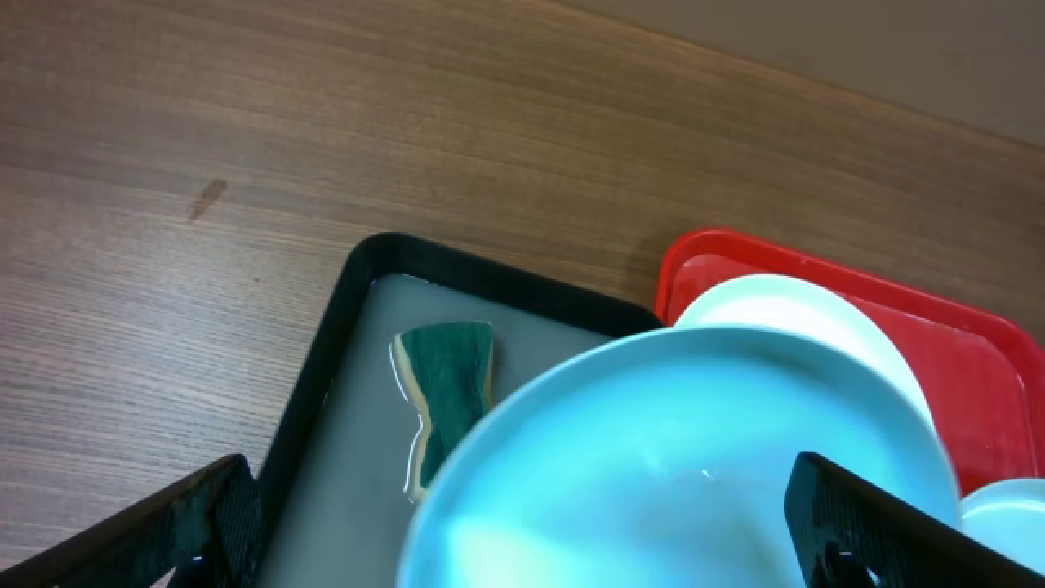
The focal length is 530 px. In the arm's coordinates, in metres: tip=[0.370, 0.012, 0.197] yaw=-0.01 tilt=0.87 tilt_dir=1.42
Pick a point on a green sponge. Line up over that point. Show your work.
Green sponge: pixel (441, 351)
Spot straight below the gripper: (454, 507)
Gap right in the picture ≈ -0.012 m
Gap up in the picture ≈ 0.078 m
Picture right, in the arm's axes = (cos(yaw), sin(yaw)) = (cos(-0.01), sin(-0.01)) = (1.000, -0.010)
Picture up, in the arm's axes = (-sin(yaw), cos(yaw)) = (0.010, 1.000)
Move = gap right × picture right + gap up × picture up = -0.012 × (1.000, -0.010) + 0.078 × (0.010, 1.000) = (-0.011, 0.078) m
Target = tip + move = (0.370, 0.012) + (-0.011, 0.078) = (0.359, 0.090) m
Length of the move = √((-0.011)² + 0.078²) = 0.079 m
Lined up before moving (within 0.02 m)? 0.079 ≥ 0.02, so no
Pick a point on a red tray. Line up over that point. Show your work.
Red tray: pixel (973, 356)
Spot straight below the gripper: (454, 507)
Gap right in the picture ≈ 0.371 m
Gap up in the picture ≈ 0.106 m
Picture right, in the arm's axes = (cos(yaw), sin(yaw)) = (cos(-0.01), sin(-0.01)) = (1.000, -0.010)
Picture up, in the arm's axes = (-sin(yaw), cos(yaw)) = (0.010, 1.000)
Move = gap right × picture right + gap up × picture up = 0.371 × (1.000, -0.010) + 0.106 × (0.010, 1.000) = (0.372, 0.102) m
Target = tip + move = (0.370, 0.012) + (0.372, 0.102) = (0.742, 0.114) m
Length of the move = √(0.372² + 0.102²) = 0.386 m
Lined up before moving (within 0.02 m)? 0.386 ≥ 0.02, so no
